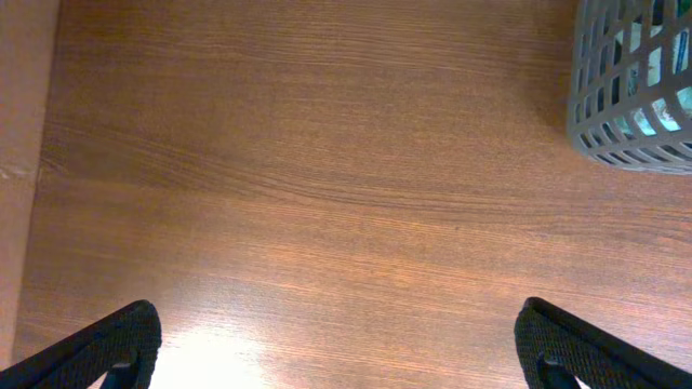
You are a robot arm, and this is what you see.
Compute the depth of the large dark grey plastic basket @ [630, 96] in camera coordinates. Tell me briefly.

About 244 mm.

Which way is the large dark grey plastic basket from the gripper, left or right? Tell me briefly.

That's right.

Using the camera on my hand, how far up or down is the large dark grey plastic basket from where I point? Tell me briefly.

Around 27 mm up, I think.

